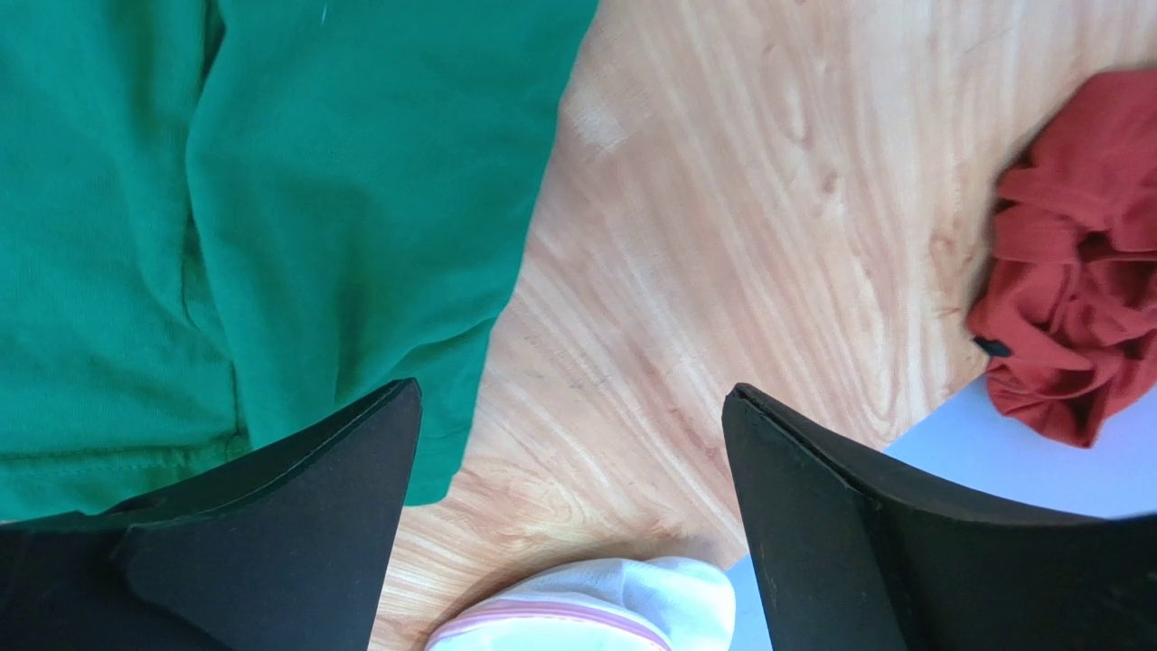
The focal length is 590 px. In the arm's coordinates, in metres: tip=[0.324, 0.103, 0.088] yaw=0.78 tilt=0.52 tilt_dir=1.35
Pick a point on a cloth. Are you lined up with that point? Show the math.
Cloth: at (1067, 308)
Going straight down, the gripper lands at: (486, 273)
Gap right in the image ≈ 0.354 m
Gap up in the image ≈ -0.101 m
Image right, in the arm's axes = (cos(yaw), sin(yaw)) = (cos(0.78), sin(0.78)) = (0.711, 0.703)
Image up, in the arm's axes = (-sin(yaw), cos(yaw)) = (-0.703, 0.711)
Move = gap right × image right + gap up × image up = 0.354 × (0.711, 0.703) + (-0.101) × (-0.703, 0.711) = (0.323, 0.177) m
Goal = tip + move = (0.324, 0.103) + (0.323, 0.177) = (0.647, 0.280) m
Distance to move = √(0.323² + 0.177²) = 0.368 m
Lined up (within 0.02 m)? 0.368 ≥ 0.02, so no
